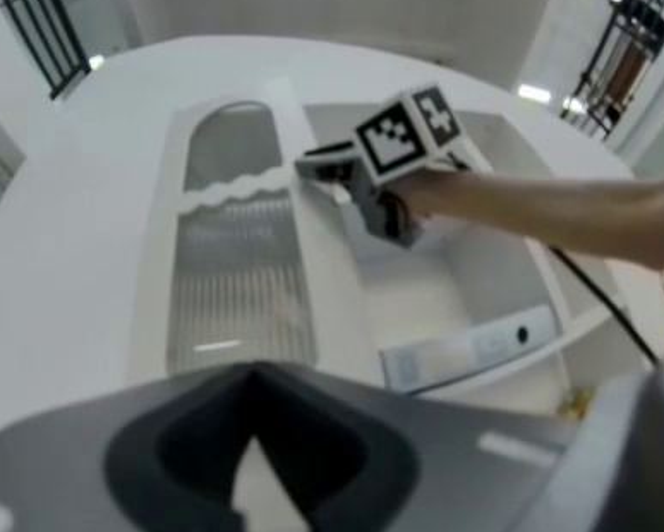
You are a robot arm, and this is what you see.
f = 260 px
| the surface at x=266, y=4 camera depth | 2.8 metres |
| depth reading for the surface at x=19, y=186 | 0.6 metres |
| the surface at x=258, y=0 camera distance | 2.7 metres |
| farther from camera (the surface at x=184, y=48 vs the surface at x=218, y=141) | The surface at x=184, y=48 |
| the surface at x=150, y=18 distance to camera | 2.0 metres |
